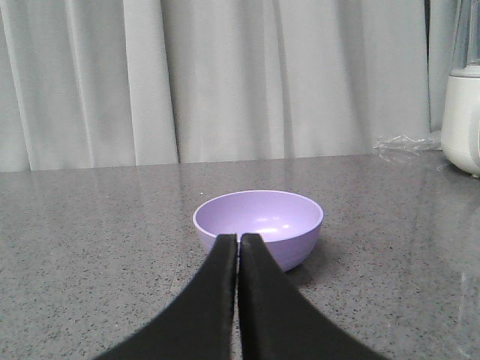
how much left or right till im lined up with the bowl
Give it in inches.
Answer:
right by 2.3 in
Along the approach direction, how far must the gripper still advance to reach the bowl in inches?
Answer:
about 10.8 in
